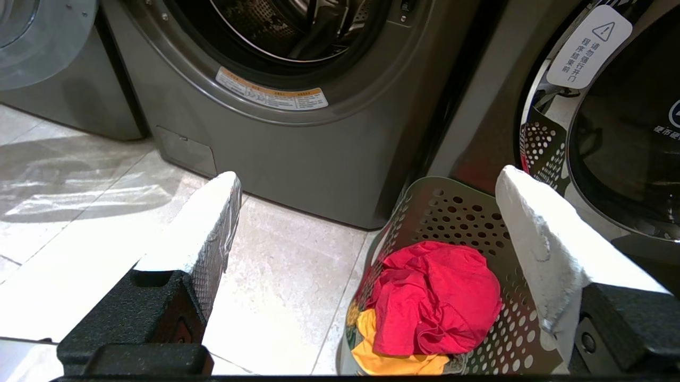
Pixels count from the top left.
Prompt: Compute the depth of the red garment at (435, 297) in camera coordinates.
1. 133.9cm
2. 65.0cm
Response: 2

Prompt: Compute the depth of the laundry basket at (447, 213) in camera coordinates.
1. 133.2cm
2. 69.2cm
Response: 2

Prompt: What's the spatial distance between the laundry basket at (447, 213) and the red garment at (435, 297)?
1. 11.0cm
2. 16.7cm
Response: 2

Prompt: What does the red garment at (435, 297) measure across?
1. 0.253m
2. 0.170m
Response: 1

